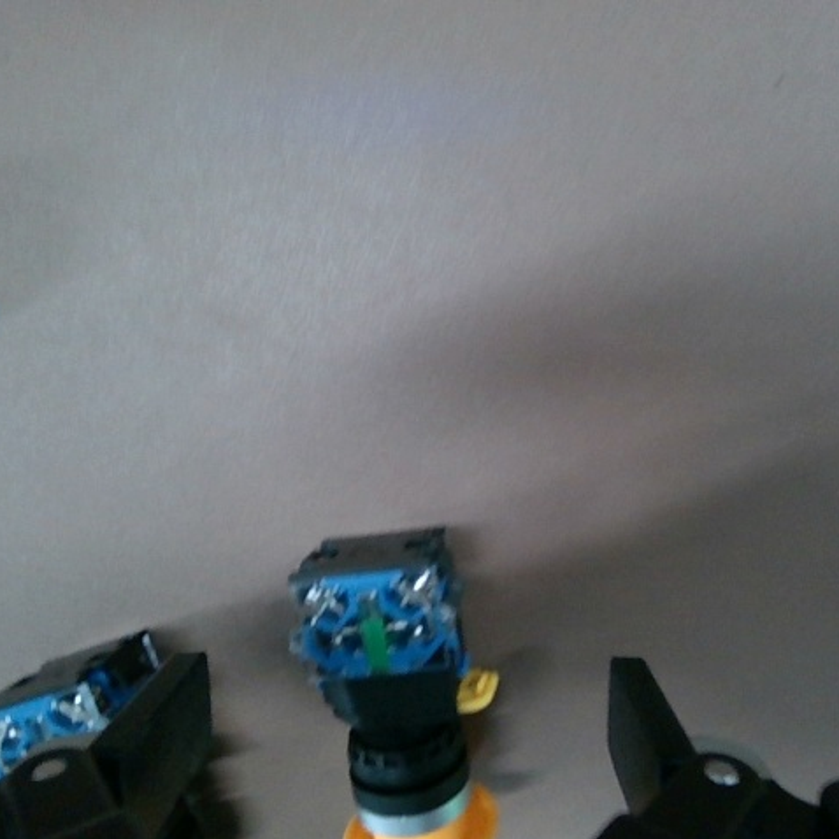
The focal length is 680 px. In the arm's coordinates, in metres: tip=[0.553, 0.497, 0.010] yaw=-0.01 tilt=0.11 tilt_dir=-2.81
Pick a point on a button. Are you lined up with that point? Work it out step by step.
Button: pixel (383, 676)
Going straight down, the gripper lands at: (416, 671)
Gap right in the image ~ -0.005 m
Gap up in the image ~ 0.006 m
Image right, in the arm's axes = (cos(yaw), sin(yaw)) = (cos(-0.01), sin(-0.01)) = (1.000, -0.010)
Image up, in the arm's axes = (-sin(yaw), cos(yaw)) = (0.010, 1.000)
Move = gap right * image right + gap up * image up = -0.005 * (1.000, -0.010) + 0.006 * (0.010, 1.000) = (-0.005, 0.006) m
New position = tip + move = (0.553, 0.497) + (-0.005, 0.006) = (0.548, 0.503) m
Length of the move = sqrt((-0.005)**2 + 0.006**2) = 0.008 m
Lined up (within 0.02 m)? 0.008 < 0.02, so yes
